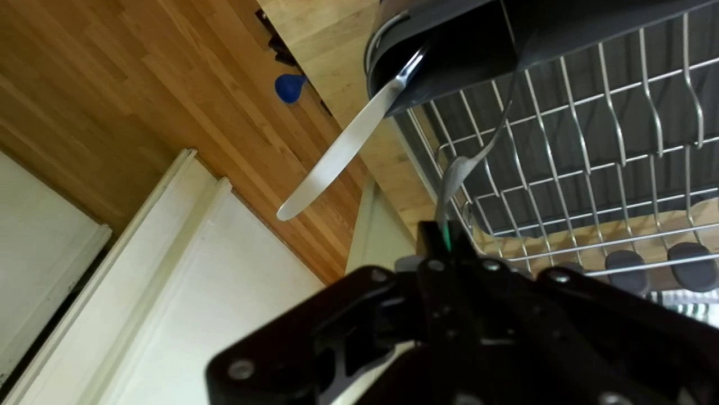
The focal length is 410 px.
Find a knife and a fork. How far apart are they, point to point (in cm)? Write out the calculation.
Knife: pixel (342, 147), depth ≈ 30.1 cm
Fork: pixel (459, 167), depth ≈ 18.4 cm
Difference across the image ≈ 6.3 cm
Depth difference = 30.1 − 18.4 = 11.7 cm
Total distance = √(difference across the image² + depth difference²) = √(6.3² + 11.7²) = 13.3 cm
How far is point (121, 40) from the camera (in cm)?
148.7
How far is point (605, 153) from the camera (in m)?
0.429
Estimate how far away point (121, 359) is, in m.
1.283
